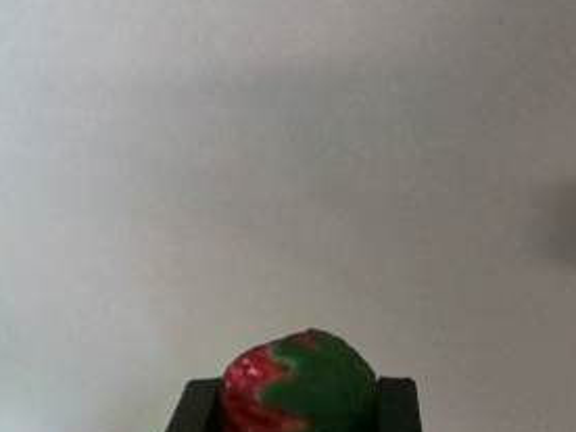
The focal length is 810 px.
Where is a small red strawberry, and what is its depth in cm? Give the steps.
Pixel: (299, 395)
Edge pixels: (222, 423), (376, 423)
Span in pixels = 376 - 222 = 154 px
Physical span ≈ 2.7 cm
Depth = focal length * physical span / span in pixels = 810 * 2.7 / 154 = 14.2 cm
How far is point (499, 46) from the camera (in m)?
0.175
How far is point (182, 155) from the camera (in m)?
0.262
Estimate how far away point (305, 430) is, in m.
0.139
